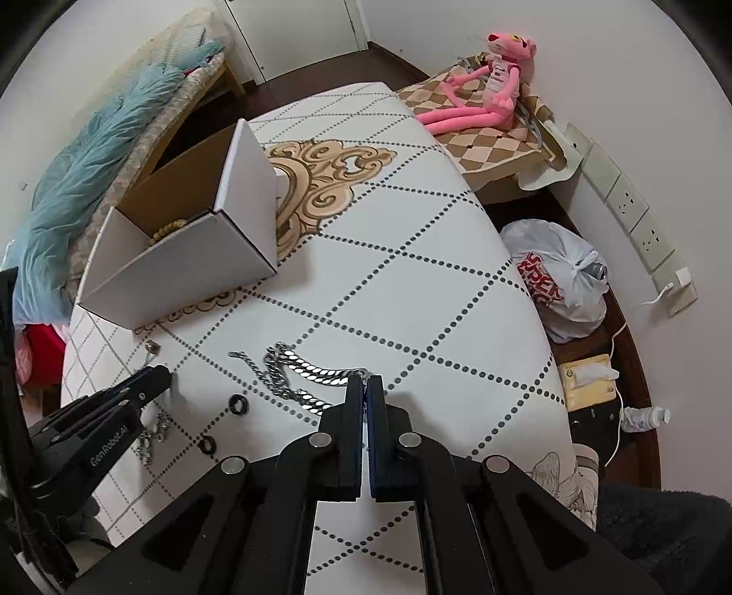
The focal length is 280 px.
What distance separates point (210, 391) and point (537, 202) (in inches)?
30.85

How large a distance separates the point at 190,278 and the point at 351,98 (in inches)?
11.36

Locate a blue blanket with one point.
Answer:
[78,183]

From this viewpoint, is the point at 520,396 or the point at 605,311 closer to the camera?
the point at 520,396

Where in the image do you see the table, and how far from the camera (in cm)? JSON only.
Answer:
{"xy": [411, 273], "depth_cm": 16.8}

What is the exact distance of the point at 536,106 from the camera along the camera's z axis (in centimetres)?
43.4

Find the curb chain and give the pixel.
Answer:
[302, 370]

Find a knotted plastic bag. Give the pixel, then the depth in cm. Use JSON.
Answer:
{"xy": [559, 279], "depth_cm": 39.4}

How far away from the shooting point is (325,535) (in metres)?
0.118

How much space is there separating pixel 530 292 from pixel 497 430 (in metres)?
0.395

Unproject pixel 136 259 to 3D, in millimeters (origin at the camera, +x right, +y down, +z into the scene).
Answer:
(-144, -32, 134)

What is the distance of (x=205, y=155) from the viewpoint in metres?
0.194

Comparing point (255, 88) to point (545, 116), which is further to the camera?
point (255, 88)

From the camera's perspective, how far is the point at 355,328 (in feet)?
0.532

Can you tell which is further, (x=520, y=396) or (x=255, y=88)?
(x=255, y=88)

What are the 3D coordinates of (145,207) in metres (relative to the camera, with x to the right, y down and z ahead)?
(-0.229, -0.108, 0.214)

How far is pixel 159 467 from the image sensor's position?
0.150m

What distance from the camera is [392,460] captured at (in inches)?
2.96

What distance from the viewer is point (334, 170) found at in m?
0.222

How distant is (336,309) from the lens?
0.170 metres

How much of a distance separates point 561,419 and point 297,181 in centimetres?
26.5
